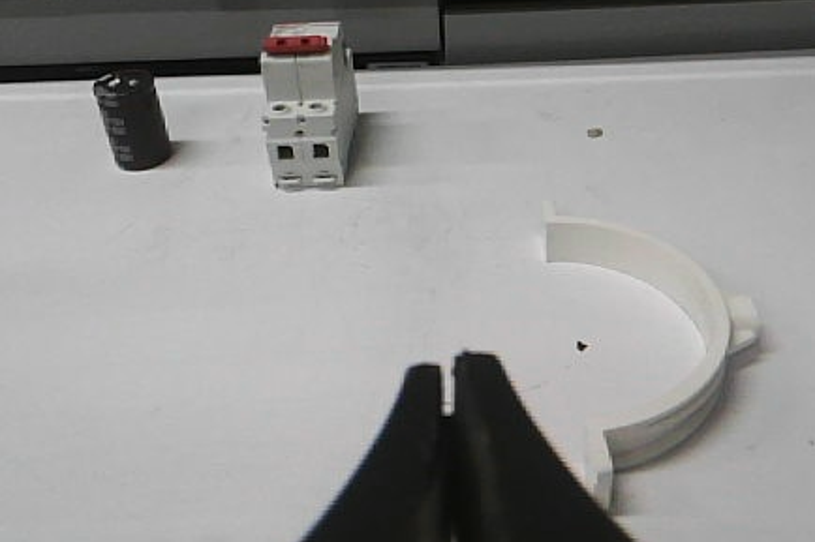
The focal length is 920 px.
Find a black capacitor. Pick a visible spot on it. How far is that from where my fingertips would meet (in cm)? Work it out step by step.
Where the fingertips would meet: at (468, 432), depth: about 11.7 cm
Black capacitor: at (126, 96), depth: about 46.6 cm
Ahead = object depth - fingertip depth = 46.6 - 11.7 = 34.9 cm
Right of the fingertips: about -16.3 cm
Down from the fingertips: about -7.3 cm
Straight-line distance = sqrt(ahead^2 + right^2 + down^2) = sqrt(34.9^2 + (-16.3)^2 + (-7.3)^2) = 39.2 cm
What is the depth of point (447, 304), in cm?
38.6
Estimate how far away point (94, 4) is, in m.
0.56
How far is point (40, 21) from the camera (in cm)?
57.7
